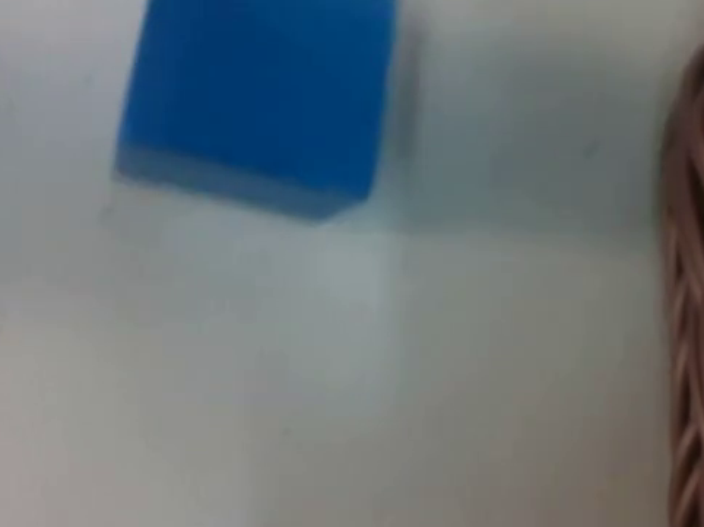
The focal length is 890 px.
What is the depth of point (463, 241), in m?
0.146
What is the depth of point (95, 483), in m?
0.123
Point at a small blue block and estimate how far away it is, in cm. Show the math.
Position in the image: (282, 137)
Edge pixels: (132, 78), (383, 110)
Size in pixels = √((383 − 132)² + (110 − 78)²) = 253 px
Actual size ≈ 3.1 cm
Depth = focal length × actual size ÷ size in pixels = 890 × 3.1 ÷ 253 = 10.9 cm
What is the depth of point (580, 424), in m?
0.152
